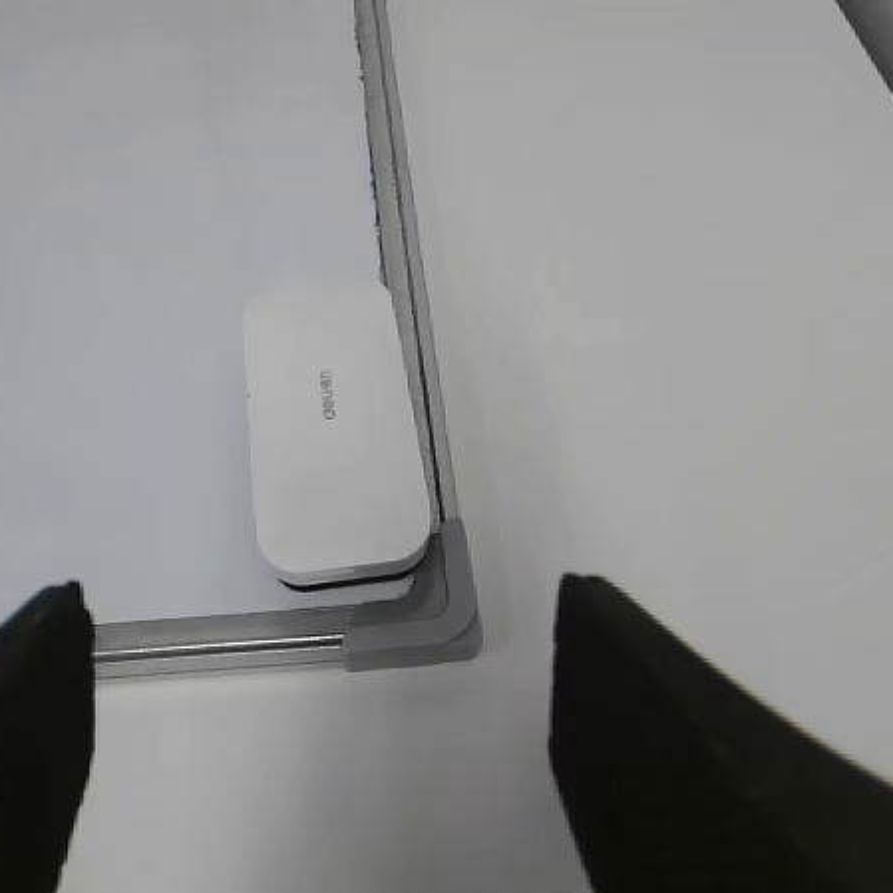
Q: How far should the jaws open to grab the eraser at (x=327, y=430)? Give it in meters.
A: about 0.059 m
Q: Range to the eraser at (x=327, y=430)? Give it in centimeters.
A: about 35.0 cm
